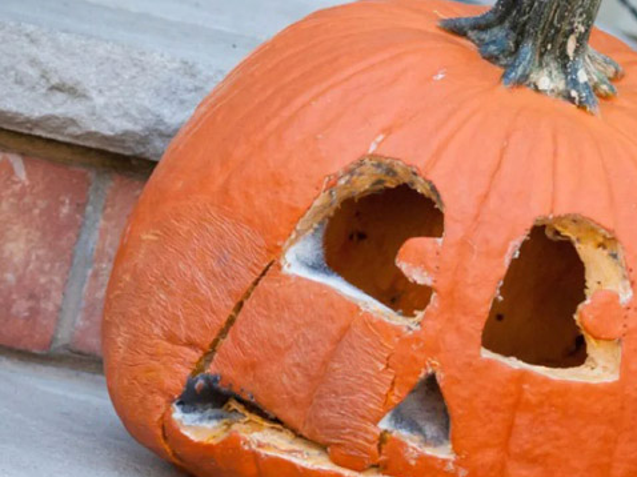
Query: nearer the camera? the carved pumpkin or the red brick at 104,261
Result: Should be the carved pumpkin.
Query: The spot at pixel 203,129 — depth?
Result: Looks like 1153 millimeters.
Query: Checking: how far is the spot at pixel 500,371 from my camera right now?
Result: About 1073 millimeters.
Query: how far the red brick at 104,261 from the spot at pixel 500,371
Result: Approximately 332 millimeters.
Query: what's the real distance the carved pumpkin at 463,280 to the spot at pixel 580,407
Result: The distance is about 80 millimeters.
